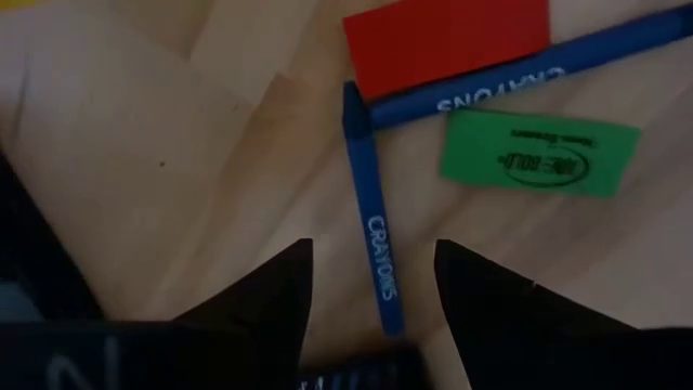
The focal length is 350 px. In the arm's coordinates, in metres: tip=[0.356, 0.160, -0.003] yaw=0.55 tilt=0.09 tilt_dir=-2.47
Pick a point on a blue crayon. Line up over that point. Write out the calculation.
Blue crayon: pixel (369, 217)
Going straight down, the gripper lands at: (381, 254)
Gap right in the image ≈ -0.004 m
Gap up in the image ≈ 0.013 m
Image right, in the arm's axes = (cos(yaw), sin(yaw)) = (cos(0.55), sin(0.55)) = (0.853, 0.523)
Image up, in the arm's axes = (-sin(yaw), cos(yaw)) = (-0.523, 0.853)
Move = gap right × image right + gap up × image up = -0.004 × (0.853, 0.523) + 0.013 × (-0.523, 0.853) = (-0.010, 0.009) m
Goal = tip + move = (0.356, 0.160) + (-0.010, 0.009) = (0.346, 0.169) m
Distance to move = √((-0.010)² + 0.009²) = 0.013 m
Lined up before the move (within 0.02 m)? 0.013 < 0.02, so yes
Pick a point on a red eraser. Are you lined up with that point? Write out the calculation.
Red eraser: pixel (446, 40)
Going straight down, the gripper lands at: (381, 254)
Gap right in the image ≈ 0.014 m
Gap up in the image ≈ 0.062 m
Image right, in the arm's axes = (cos(yaw), sin(yaw)) = (cos(0.55), sin(0.55)) = (0.853, 0.523)
Image up, in the arm's axes = (-sin(yaw), cos(yaw)) = (-0.523, 0.853)
Move = gap right × image right + gap up × image up = 0.014 × (0.853, 0.523) + 0.062 × (-0.523, 0.853) = (-0.020, 0.060) m
Goal = tip + move = (0.356, 0.160) + (-0.020, 0.060) = (0.336, 0.220) m
Distance to move = √((-0.020)² + 0.060²) = 0.063 m
Lined up (within 0.02 m)? 0.063 ≥ 0.02, so no
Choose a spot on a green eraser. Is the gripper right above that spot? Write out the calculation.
Green eraser: pixel (538, 155)
Going straight down, the gripper lands at: (381, 254)
Gap right in the image ≈ 0.041 m
Gap up in the image ≈ 0.033 m
Image right, in the arm's axes = (cos(yaw), sin(yaw)) = (cos(0.55), sin(0.55)) = (0.853, 0.523)
Image up, in the arm's axes = (-sin(yaw), cos(yaw)) = (-0.523, 0.853)
Move = gap right × image right + gap up × image up = 0.041 × (0.853, 0.523) + 0.033 × (-0.523, 0.853) = (0.018, 0.050) m
Goal = tip + move = (0.356, 0.160) + (0.018, 0.050) = (0.374, 0.210) m
Distance to move = √(0.018² + 0.050²) = 0.053 m
Lined up (within 0.02 m)? 0.053 ≥ 0.02, so no
